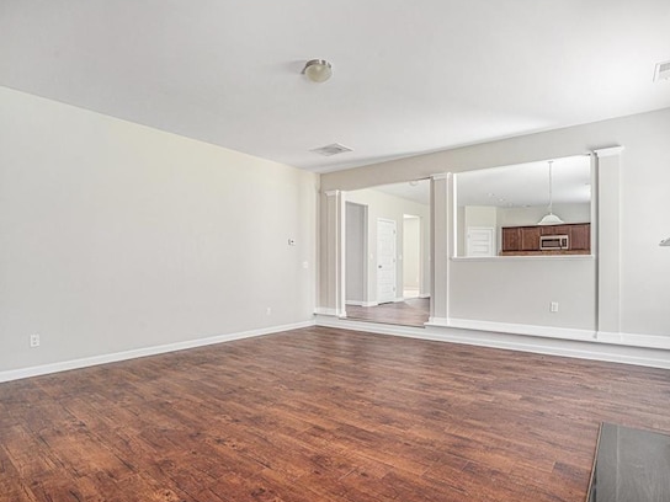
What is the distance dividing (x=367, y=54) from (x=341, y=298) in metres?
4.56

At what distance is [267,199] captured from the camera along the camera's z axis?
6.24 m

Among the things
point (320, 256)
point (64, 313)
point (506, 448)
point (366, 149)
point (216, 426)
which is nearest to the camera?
point (506, 448)

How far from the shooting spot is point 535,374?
3727mm

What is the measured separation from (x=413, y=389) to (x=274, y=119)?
125 inches

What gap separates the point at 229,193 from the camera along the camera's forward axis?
5667mm

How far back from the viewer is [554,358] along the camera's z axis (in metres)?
4.34

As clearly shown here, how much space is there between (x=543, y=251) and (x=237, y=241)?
5379mm

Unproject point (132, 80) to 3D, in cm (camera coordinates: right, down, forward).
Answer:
(-177, -150, 352)

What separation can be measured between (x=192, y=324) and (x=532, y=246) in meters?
7.02

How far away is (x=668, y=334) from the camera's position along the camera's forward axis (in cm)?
387

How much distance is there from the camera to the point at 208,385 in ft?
11.7

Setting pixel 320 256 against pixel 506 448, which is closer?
pixel 506 448

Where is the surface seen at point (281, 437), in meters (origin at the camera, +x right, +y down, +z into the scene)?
(-0.33, 1.17, 2.47)

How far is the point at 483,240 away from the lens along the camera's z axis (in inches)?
434

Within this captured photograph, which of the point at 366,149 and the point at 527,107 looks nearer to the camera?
the point at 527,107

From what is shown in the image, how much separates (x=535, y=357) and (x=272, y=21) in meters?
4.28

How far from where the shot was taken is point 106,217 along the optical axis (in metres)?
4.44

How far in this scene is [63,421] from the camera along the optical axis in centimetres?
282

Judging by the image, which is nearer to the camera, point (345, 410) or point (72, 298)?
point (345, 410)

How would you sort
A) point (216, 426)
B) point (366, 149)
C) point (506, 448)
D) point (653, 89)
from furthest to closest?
point (366, 149) → point (653, 89) → point (216, 426) → point (506, 448)

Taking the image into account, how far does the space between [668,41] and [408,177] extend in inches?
141

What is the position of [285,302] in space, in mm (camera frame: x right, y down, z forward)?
(-810, 842, 6494)
